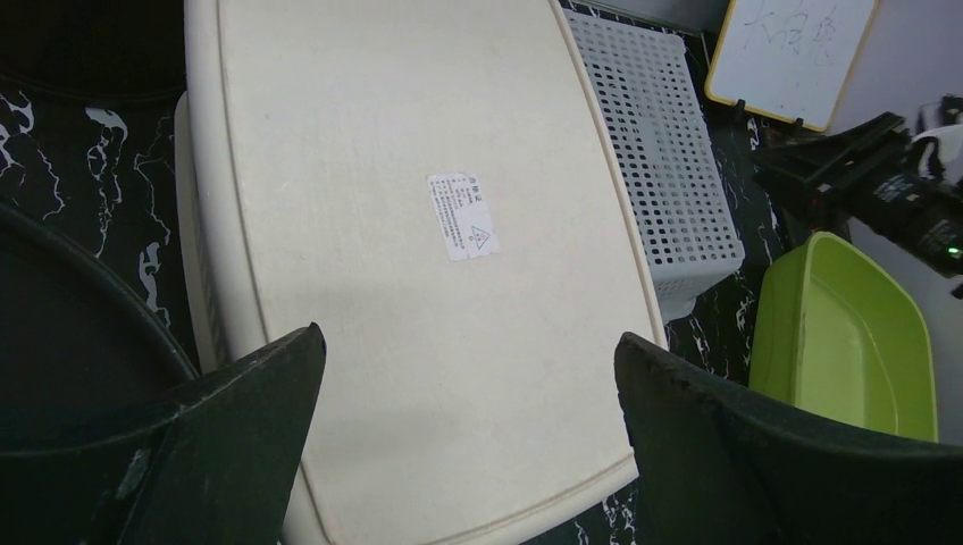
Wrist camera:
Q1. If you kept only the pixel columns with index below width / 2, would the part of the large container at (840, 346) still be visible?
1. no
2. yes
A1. 1. no

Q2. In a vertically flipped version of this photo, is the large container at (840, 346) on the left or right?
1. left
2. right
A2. 2. right

